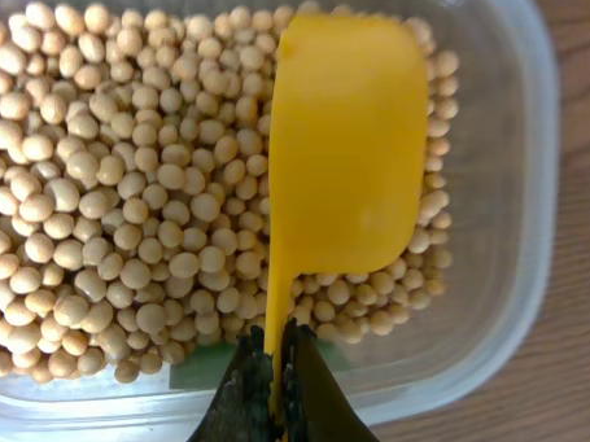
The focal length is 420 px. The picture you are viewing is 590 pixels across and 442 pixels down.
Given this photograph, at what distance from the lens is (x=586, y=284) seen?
21.0 centimetres

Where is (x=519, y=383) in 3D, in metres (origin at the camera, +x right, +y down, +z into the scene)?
(0.106, 0.077, 0.207)

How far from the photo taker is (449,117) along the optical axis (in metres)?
0.124

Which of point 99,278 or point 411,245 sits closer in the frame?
point 99,278

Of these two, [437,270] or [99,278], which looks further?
[437,270]

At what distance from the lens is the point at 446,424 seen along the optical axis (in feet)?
0.656

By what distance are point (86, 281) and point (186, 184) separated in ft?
0.110

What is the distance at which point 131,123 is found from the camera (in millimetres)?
100

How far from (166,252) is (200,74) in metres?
0.047

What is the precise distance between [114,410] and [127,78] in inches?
3.23

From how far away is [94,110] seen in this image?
98mm

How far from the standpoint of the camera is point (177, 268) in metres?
0.103

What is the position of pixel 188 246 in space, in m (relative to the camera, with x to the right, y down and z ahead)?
(-0.027, 0.007, 0.106)

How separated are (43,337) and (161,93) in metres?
0.066

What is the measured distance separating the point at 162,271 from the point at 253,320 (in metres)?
0.028

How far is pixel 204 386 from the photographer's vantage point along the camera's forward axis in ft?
0.346

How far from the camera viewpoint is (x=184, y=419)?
10.1 centimetres

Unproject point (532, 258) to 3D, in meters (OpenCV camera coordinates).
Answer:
(0.060, 0.010, 0.111)

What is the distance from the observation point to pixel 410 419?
19.5 cm

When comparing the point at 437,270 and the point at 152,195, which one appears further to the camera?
the point at 437,270

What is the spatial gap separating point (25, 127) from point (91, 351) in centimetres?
5.6
